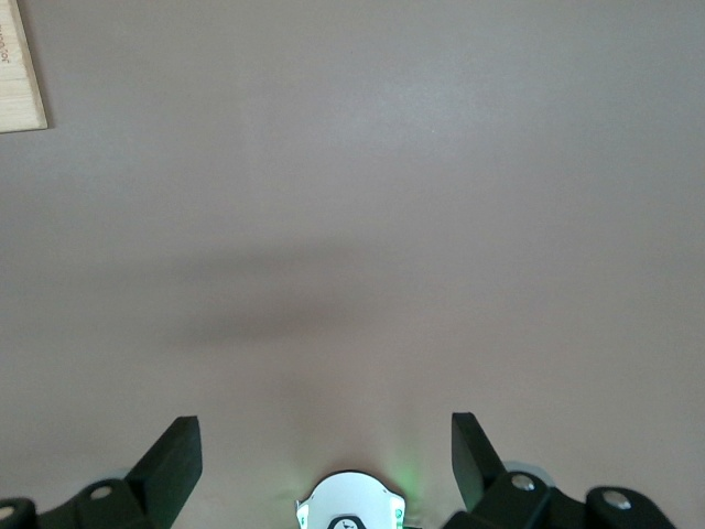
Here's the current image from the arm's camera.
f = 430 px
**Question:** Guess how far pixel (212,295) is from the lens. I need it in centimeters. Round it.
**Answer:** 66

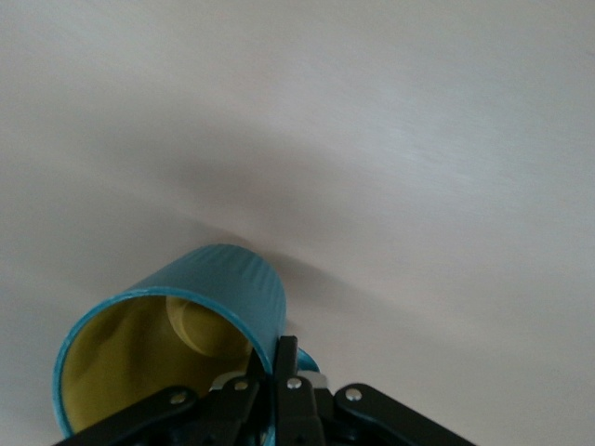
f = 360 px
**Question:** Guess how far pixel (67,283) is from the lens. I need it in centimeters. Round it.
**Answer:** 25

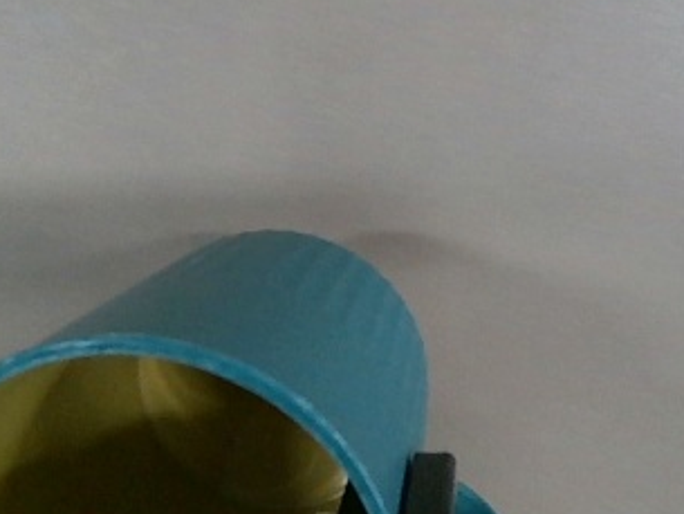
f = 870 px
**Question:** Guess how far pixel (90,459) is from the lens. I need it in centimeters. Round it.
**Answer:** 21

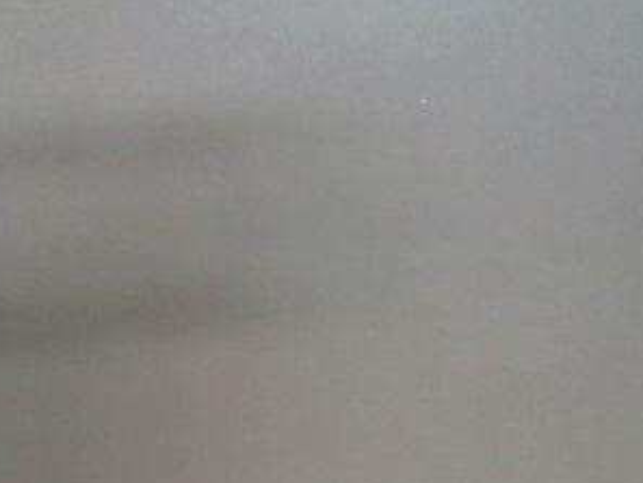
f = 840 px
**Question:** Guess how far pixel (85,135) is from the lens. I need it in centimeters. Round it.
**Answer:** 49

